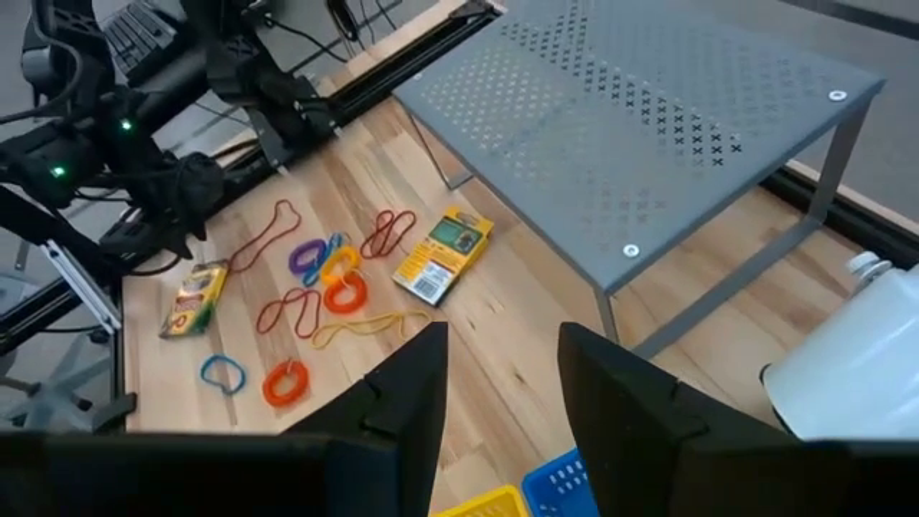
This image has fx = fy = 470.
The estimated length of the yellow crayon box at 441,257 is 11.4 cm.
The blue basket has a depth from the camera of 34.4 cm.
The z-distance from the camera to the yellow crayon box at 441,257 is 52.4 cm.
